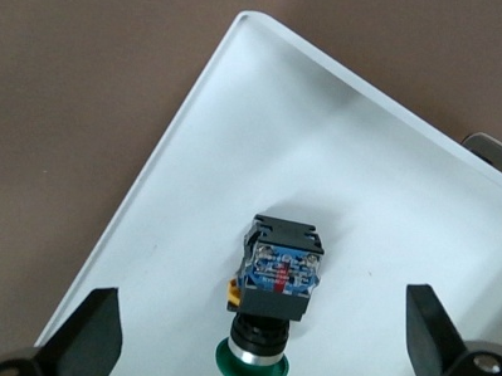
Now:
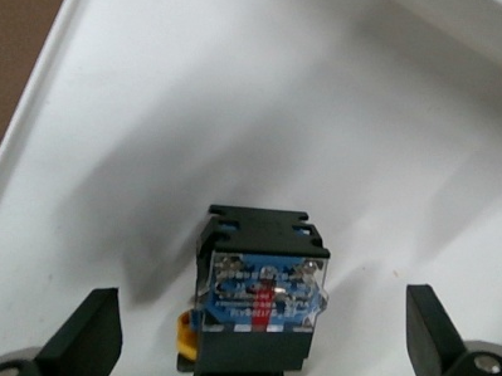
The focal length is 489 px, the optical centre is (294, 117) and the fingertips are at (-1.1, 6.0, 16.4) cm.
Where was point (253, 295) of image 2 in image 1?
[276, 270]
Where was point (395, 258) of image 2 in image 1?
[370, 262]
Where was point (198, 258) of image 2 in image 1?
[245, 245]
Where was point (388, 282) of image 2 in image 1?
[363, 277]
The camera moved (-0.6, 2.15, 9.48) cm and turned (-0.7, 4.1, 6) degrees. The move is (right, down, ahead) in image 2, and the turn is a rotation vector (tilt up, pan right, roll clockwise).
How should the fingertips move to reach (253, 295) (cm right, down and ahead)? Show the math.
Same point in image 1: (276, 270)
Lens distortion: small
Corrected for the turn = (276, 270) rotated by (0.7, -4.1, -6) degrees = (257, 267)
Parallax in y = 267 − 295 = -28 px
Pixels from centre = 267 − 117 = 150 px
Depth = (focal length × move down − pixels from centre × move ahead) / parallax = (489 × 2.15 − 150 × 9.48) / (-28) = (1051.35 − 1422) / (-28) = -370.65 / (-28) = 13.2 cm
Right of the camera = (x − centre x) × depth / focal length = (253 − 294) × 13.2 / 489 = -1.1 cm
Down from the camera = (y − centre y) × depth / focal length = (295 − 117) × 13.2 / 489 = 4.8 cm
Offset = (right, down, depth) − fingertips = (-1.1, 4.8, 13.2) − (-1.1, 6.0, 16.4) = (0.0, -1.2, -3.2) cm
Would the fingertips close on that exact spot? maybe
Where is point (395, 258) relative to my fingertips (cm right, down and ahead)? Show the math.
Same point in image 1: (370, 262)
Lens distortion: small
Corrected for the turn = (370, 262) rotated by (0.7, -4.1, -6) degrees = (349, 247)
Parallax in x = 349 − 395 = -46 px
Pixels from centre = 349 − 294 = 55 px
Depth = (focal length × move right − pixels from centre × move ahead) / parallax = (489 × (-0.6) − 55 × 9.48) / (-46) = (-293.4 − 521.4) / (-46) = -814.8 / (-46) = 17.7 cm
Right of the camera = (x − centre x) × depth / focal length = (395 − 294) × 17.7 / 489 = 3.7 cm
Down from the camera = (y − centre y) × depth / focal length = (258 − 117) × 17.7 / 489 = 5.1 cm
Offset = (right, down, depth) − fingertips = (3.7, 5.1, 17.7) − (-1.1, 6.0, 16.4) = (4.8, -0.9, 1.3) cm
Would the fingertips close on that exact spot? maybe
